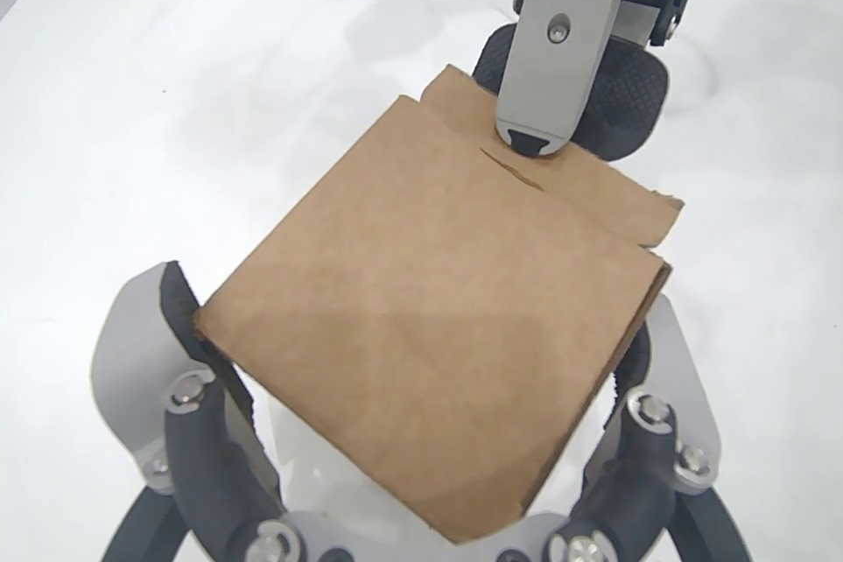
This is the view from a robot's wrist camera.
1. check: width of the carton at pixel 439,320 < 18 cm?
Yes.
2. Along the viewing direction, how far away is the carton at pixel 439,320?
The camera is 96 mm from the carton at pixel 439,320.
